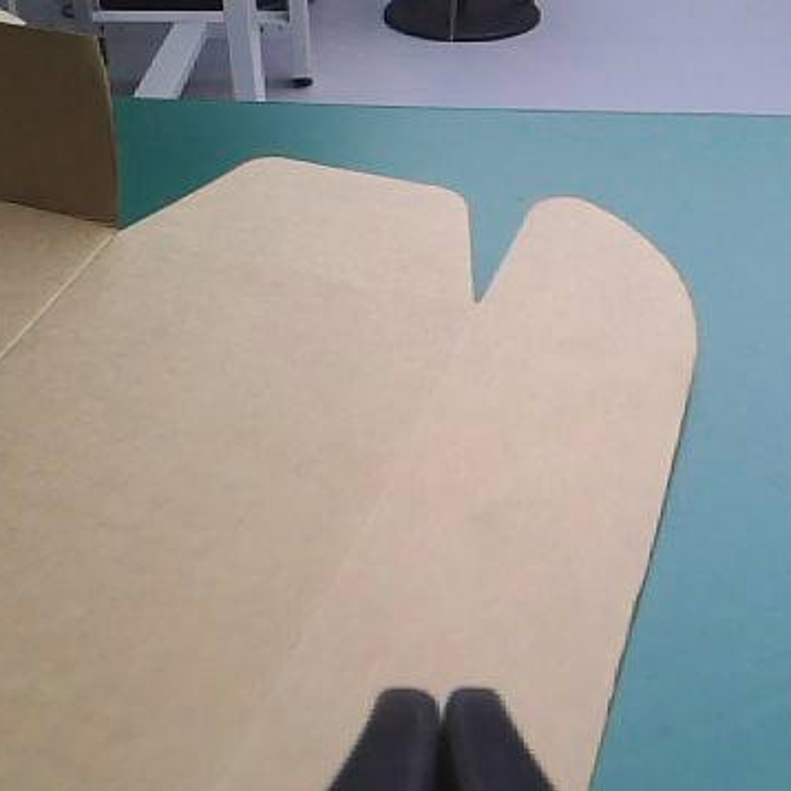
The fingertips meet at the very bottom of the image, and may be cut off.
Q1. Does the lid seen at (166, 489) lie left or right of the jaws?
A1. Left.

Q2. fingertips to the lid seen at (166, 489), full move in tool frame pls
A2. Left by 9.9 centimeters, down by 7.5 centimeters and forward by 27.7 centimeters.

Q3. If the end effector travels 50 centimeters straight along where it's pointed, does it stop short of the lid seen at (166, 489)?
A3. No.

